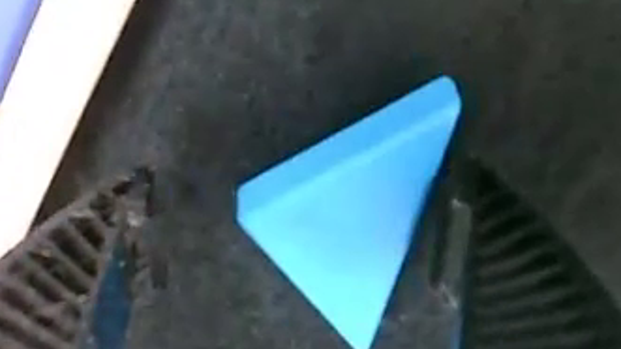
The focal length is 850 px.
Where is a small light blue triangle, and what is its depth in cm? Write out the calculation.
Position in the image: (355, 205)
Opposite edges: (275, 166), (415, 220)
Size in pixels = √((415 − 275)² + (220 − 166)²) = 150 px
True size ≈ 2.1 cm
Distance from the camera = focal length × true size / size in pixels = 850 × 2.1 / 150 = 11.9 cm
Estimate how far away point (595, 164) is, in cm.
12.4
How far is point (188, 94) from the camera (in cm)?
12.1
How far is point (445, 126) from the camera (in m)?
0.115
